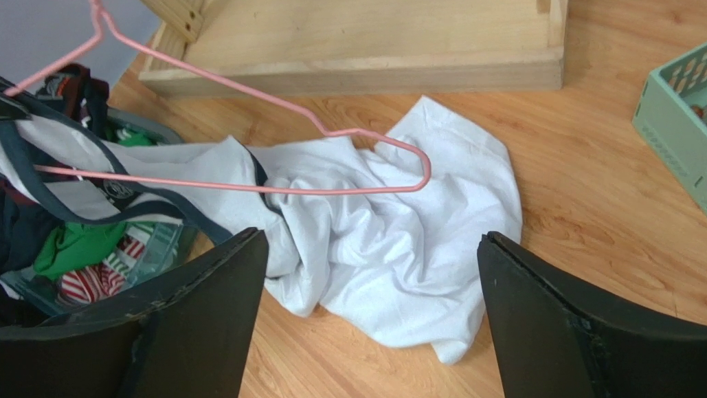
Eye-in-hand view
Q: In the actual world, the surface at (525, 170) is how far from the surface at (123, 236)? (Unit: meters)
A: 0.497
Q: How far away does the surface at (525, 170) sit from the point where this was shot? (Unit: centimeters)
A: 43.8
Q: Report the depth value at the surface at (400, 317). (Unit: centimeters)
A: 41.3
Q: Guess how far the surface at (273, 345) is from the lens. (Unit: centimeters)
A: 48.9
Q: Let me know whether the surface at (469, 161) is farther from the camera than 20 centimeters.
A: Yes
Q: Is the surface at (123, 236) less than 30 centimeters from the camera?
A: No
